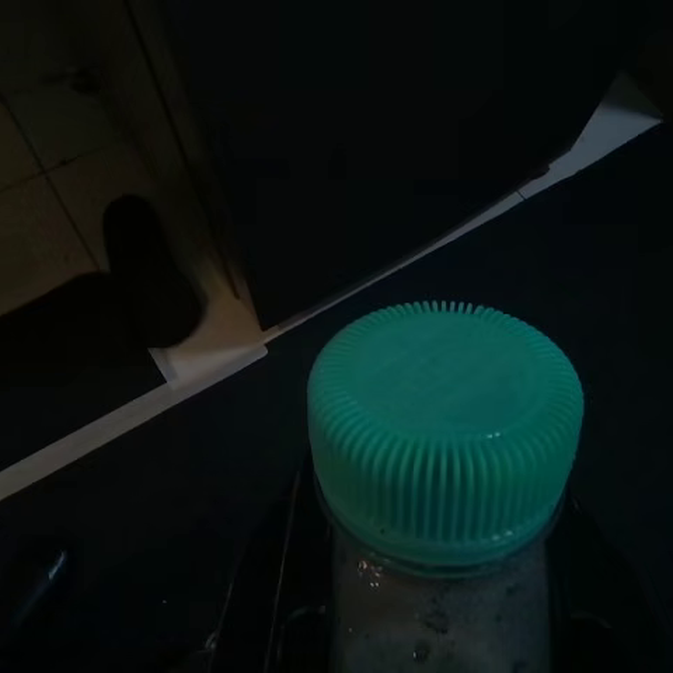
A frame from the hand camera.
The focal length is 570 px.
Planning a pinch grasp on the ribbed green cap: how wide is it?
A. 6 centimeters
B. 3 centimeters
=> B. 3 centimeters
